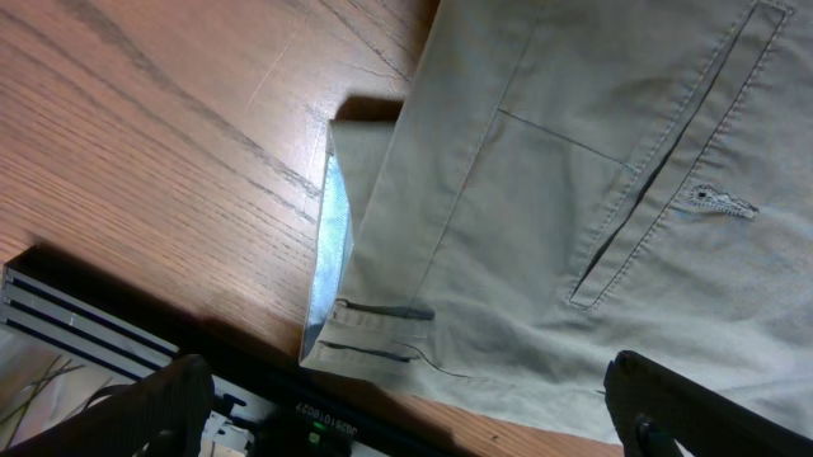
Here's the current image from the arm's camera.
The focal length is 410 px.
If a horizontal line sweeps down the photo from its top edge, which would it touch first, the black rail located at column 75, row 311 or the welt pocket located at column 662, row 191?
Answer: the welt pocket
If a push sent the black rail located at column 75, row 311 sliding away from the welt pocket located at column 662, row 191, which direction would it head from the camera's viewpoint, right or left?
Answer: left
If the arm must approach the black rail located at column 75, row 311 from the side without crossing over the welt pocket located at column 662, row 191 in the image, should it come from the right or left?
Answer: left
